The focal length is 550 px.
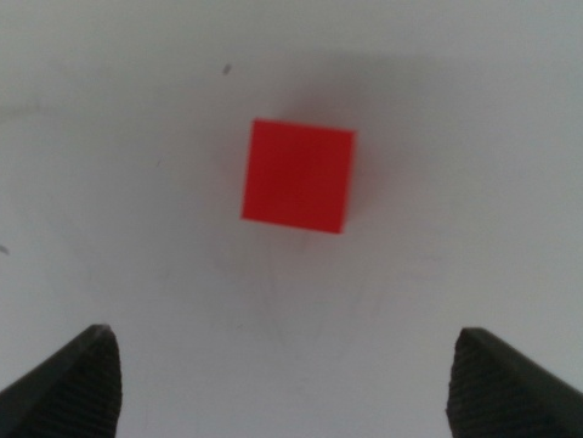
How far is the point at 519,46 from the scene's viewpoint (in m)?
0.29

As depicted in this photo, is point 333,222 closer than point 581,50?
Yes

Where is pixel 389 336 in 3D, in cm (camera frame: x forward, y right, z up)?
(30.6, 5.3, -6.4)

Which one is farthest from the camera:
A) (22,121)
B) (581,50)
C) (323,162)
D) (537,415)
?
(22,121)

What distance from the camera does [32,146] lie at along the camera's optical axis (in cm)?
31.5

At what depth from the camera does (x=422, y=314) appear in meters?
0.30

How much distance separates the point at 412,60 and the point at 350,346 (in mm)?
158

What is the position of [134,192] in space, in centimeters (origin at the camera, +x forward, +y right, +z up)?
(31.3, -9.1, 1.5)

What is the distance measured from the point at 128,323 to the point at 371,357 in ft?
0.46

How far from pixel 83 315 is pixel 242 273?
3.95 inches

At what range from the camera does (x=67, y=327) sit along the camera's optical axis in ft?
1.05

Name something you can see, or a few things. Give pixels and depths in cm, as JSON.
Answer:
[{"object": "red cube", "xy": [300, 173], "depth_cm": 25.0}]

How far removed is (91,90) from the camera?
0.31 m

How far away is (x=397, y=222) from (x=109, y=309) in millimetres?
173

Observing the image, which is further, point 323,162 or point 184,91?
point 184,91

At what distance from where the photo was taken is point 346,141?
0.812 feet

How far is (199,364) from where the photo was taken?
0.32 meters

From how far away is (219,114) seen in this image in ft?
1.01
